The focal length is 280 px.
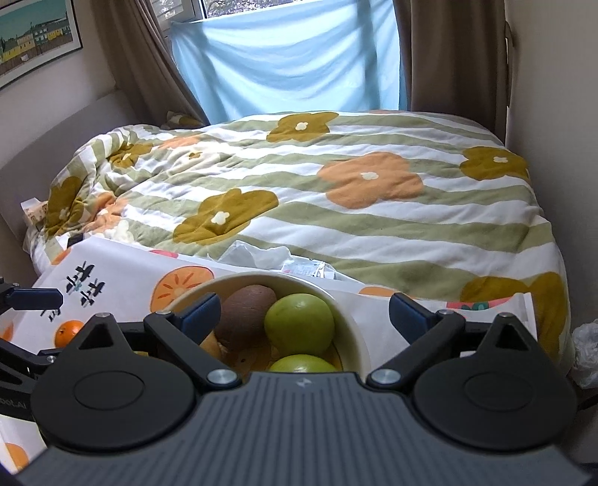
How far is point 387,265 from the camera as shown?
0.502m

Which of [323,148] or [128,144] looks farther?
[128,144]

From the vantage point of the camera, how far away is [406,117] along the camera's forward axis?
96.3 cm

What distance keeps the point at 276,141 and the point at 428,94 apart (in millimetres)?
730

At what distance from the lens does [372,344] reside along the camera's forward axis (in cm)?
22.2

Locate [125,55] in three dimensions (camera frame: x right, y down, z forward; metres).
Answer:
(-1.141, -1.124, 1.245)

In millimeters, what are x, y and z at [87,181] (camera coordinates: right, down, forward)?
(-927, -214, 917)

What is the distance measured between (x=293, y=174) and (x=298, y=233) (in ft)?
0.854

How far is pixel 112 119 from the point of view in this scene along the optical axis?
4.334 ft

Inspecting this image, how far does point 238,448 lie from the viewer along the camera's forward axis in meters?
0.037

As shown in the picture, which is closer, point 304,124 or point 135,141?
point 304,124

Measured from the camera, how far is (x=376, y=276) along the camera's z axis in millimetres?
490

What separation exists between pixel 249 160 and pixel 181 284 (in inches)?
28.81

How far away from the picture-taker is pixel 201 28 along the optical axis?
1.229 metres

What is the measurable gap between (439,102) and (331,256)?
1.003 meters

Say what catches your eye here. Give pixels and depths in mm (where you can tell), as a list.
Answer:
- kiwi (244, 314): 218 mm
- bowl (359, 328)
- green fruits (299, 323): 193 mm

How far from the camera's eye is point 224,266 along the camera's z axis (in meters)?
0.354

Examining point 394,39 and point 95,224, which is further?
point 394,39
